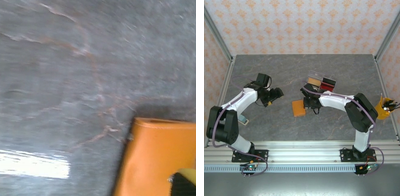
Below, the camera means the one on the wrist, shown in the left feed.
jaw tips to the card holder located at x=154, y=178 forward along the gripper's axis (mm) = 87
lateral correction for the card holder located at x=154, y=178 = right
